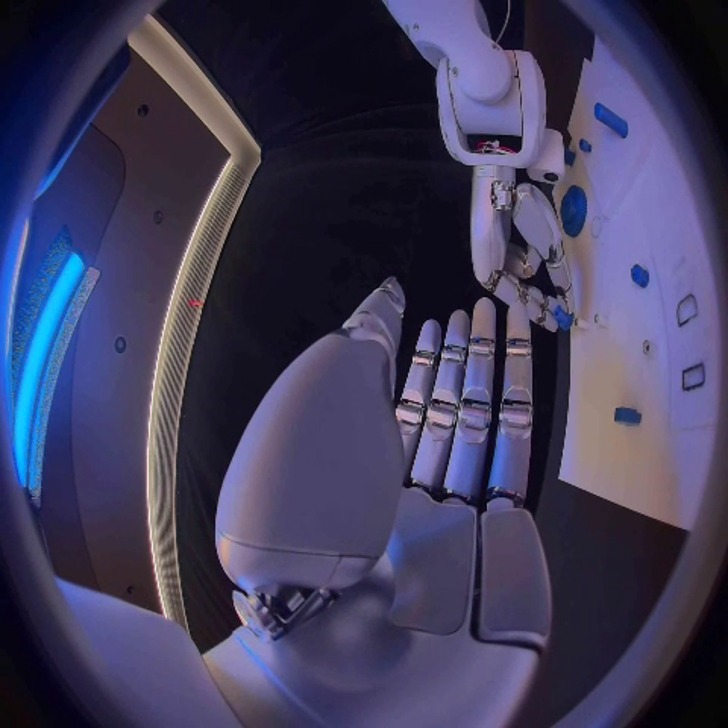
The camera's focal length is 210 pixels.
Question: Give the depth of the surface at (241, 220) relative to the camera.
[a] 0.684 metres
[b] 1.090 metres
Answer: b

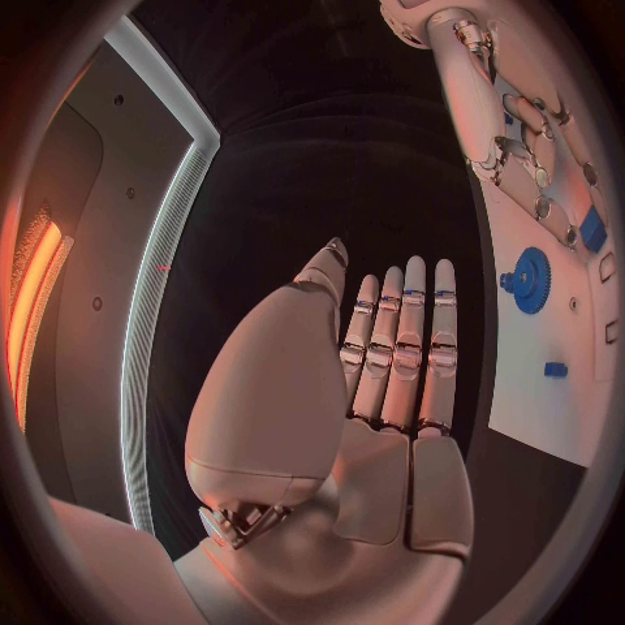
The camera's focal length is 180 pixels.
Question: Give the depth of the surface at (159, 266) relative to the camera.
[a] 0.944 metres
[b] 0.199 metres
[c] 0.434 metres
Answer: a

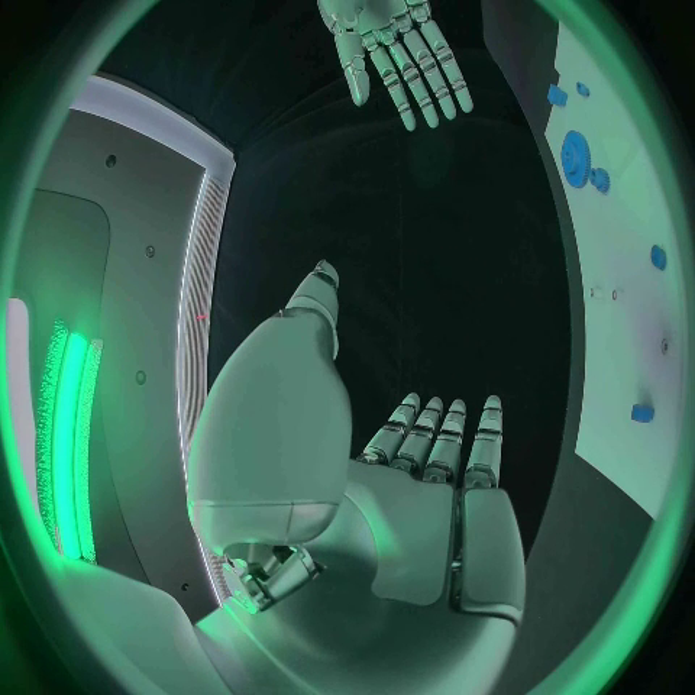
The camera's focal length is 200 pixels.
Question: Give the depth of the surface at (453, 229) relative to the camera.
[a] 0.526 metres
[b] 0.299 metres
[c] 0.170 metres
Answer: a

